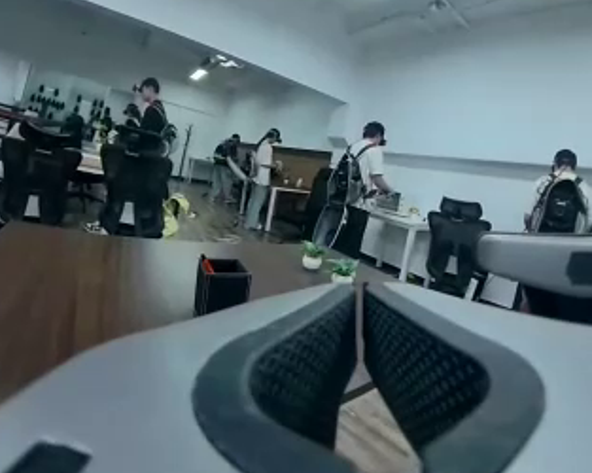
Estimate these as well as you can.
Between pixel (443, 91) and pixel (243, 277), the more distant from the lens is pixel (443, 91).
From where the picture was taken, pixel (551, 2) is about 1.4 metres away.
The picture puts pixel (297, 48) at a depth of 3.0 metres.
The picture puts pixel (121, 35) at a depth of 4.0 metres.
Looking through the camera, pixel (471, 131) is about 2.5 metres away.
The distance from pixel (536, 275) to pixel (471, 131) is 3.1 metres.
